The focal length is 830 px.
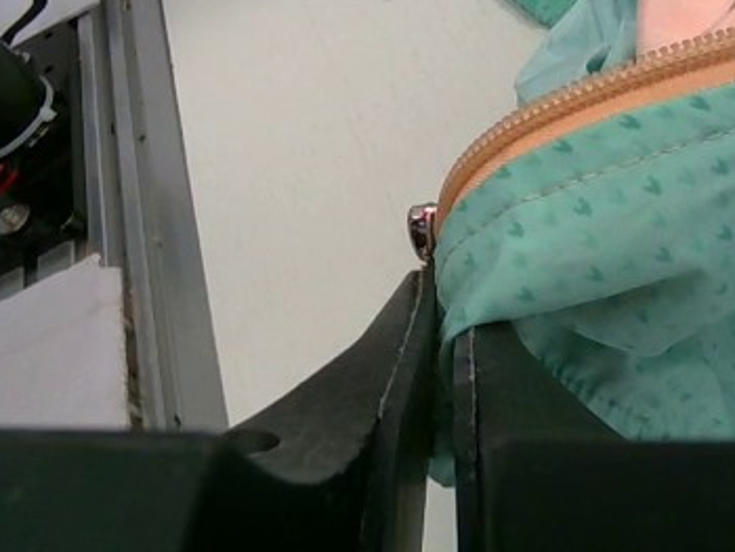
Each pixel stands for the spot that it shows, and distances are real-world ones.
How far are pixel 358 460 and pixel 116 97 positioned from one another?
49.2 cm

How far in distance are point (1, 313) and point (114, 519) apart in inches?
17.40

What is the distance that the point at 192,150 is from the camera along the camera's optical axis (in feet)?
1.481

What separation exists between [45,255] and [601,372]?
0.382 m

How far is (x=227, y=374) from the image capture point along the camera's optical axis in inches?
14.08

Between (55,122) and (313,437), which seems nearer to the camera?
(313,437)

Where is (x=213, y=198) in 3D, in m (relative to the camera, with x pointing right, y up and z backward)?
(-0.076, 0.039, -0.423)

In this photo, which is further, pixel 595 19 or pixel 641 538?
pixel 595 19

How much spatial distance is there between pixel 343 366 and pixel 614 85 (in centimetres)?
6.2

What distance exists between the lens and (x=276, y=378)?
0.346 m

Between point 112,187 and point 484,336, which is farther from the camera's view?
point 112,187

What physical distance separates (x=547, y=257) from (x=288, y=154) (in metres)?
0.319

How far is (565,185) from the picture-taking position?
4.63 inches

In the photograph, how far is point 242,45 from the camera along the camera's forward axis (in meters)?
0.486

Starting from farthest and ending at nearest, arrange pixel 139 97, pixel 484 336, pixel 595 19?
pixel 139 97
pixel 595 19
pixel 484 336

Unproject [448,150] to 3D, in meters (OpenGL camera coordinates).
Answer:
(0.037, 0.058, -0.374)

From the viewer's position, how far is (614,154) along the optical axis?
119 millimetres

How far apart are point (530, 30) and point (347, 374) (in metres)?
0.335

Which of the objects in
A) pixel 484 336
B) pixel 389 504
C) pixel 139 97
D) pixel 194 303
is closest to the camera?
pixel 389 504

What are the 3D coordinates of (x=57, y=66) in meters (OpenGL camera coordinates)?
(-0.197, 0.135, -0.547)

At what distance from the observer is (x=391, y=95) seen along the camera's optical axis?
1.343ft

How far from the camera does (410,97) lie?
1.321ft

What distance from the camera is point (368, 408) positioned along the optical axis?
86 mm
